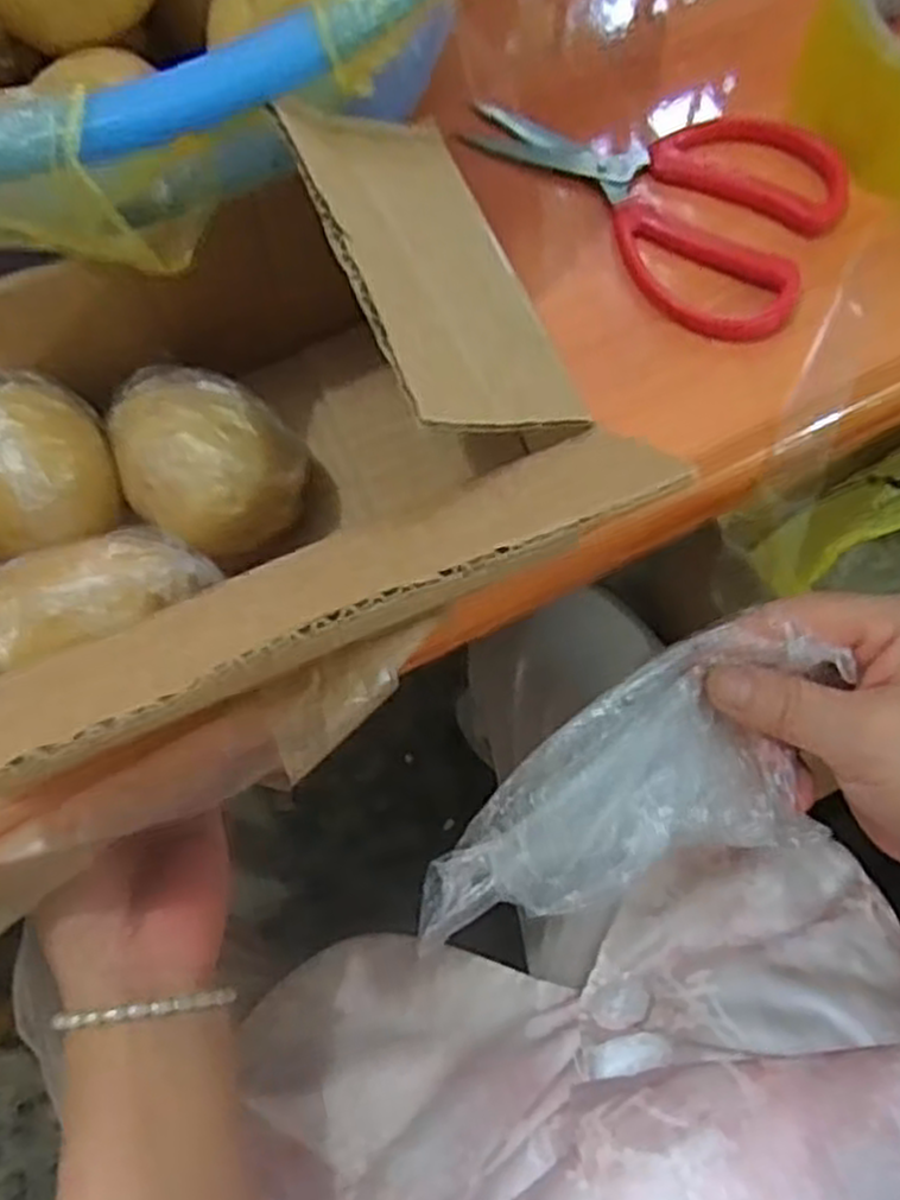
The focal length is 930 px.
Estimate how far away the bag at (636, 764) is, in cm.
28.5
